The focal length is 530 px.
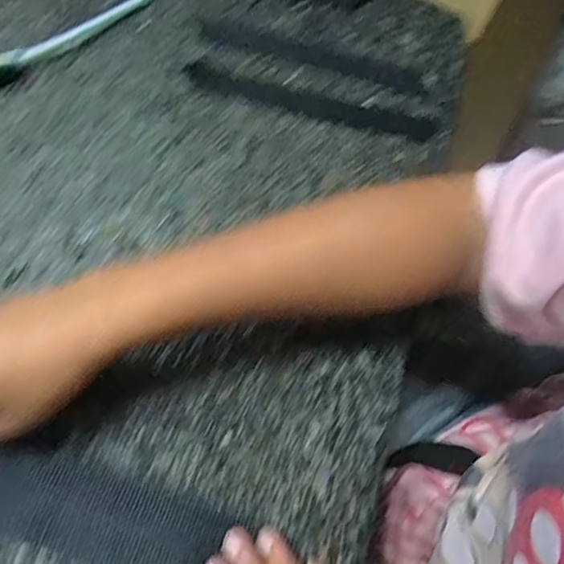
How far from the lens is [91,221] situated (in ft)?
1.252

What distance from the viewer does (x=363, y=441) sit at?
0.331 meters

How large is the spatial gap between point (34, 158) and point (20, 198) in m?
0.037

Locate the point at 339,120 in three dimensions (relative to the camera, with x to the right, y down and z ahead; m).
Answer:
(0.048, -0.135, 0.440)

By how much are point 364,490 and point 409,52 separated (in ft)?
1.227

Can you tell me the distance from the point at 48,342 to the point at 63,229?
0.141m

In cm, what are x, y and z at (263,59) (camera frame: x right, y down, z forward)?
(-1.7, -19.7, 46.6)

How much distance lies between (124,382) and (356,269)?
159 millimetres

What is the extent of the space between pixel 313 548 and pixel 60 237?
265mm

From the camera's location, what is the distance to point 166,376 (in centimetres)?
33.2

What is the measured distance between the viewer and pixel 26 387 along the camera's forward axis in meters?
0.255

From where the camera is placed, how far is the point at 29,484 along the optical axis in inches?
12.00

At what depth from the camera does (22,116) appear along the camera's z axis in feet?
1.363

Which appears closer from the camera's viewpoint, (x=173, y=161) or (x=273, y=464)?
(x=273, y=464)

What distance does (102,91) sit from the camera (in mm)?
431

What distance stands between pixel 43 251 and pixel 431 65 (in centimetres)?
36.0

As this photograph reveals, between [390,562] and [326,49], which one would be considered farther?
[326,49]

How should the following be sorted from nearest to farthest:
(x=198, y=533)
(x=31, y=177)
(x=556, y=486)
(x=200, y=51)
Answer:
(x=556, y=486), (x=198, y=533), (x=31, y=177), (x=200, y=51)

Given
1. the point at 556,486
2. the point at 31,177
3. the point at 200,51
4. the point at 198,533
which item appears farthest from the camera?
the point at 200,51

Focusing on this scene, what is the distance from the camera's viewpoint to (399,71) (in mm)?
468

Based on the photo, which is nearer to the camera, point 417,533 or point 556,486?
point 556,486

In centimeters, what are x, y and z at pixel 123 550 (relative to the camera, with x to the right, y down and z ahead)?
(-8.9, 15.1, 29.6)

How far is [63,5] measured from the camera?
47.8 centimetres
